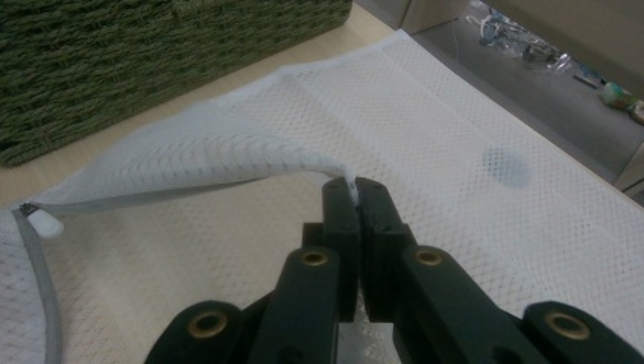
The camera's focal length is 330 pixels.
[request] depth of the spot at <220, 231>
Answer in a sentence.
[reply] I'd estimate 22.5 centimetres.
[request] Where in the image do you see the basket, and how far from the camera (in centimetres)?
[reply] <114, 61>, 22.8 centimetres
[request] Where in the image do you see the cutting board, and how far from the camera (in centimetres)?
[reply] I can't answer that: there isn't a cutting board in the photo.
